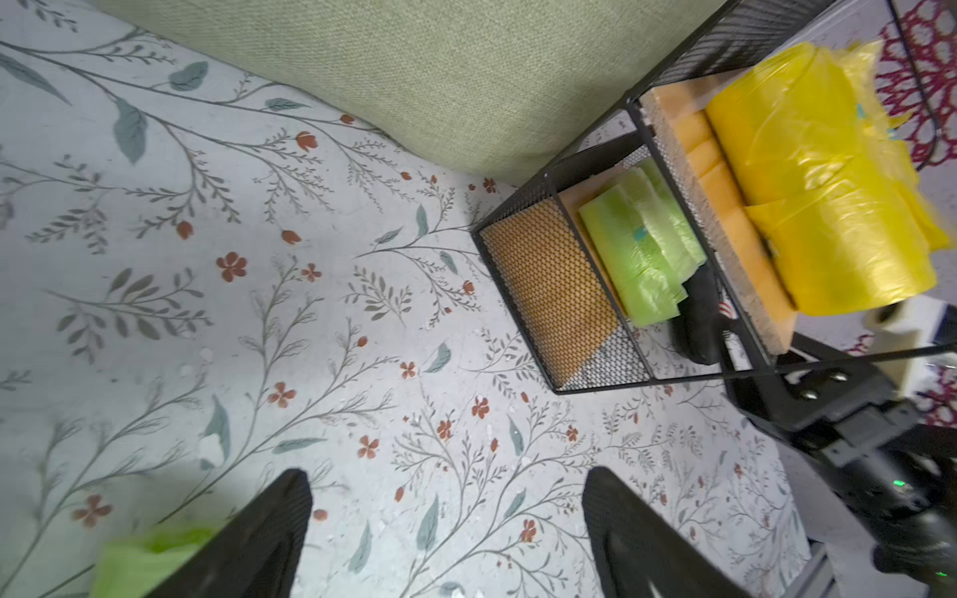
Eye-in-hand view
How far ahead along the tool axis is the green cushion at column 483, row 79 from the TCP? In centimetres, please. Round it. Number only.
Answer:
17
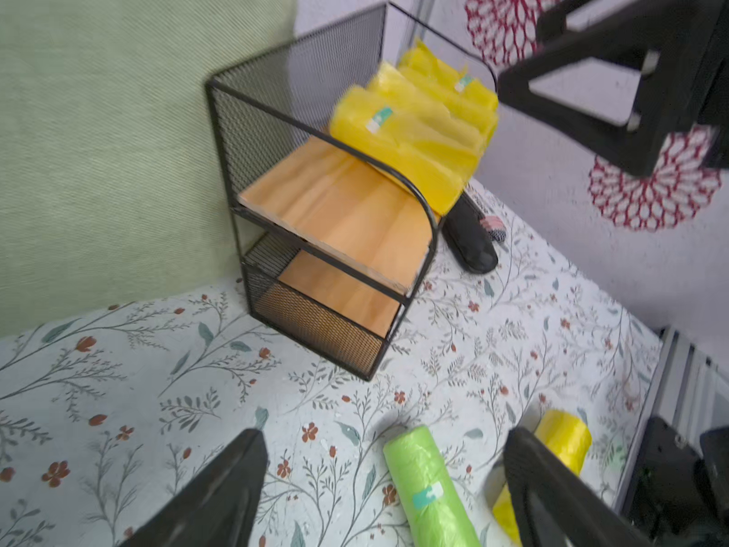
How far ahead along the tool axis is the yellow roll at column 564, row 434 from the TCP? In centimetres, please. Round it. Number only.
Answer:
16
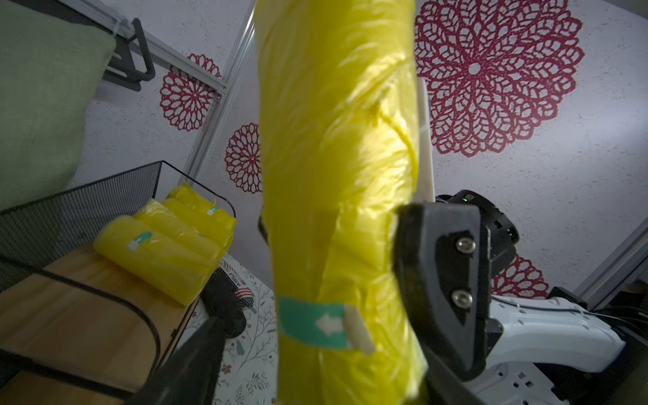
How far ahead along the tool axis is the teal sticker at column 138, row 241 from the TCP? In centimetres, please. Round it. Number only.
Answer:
18
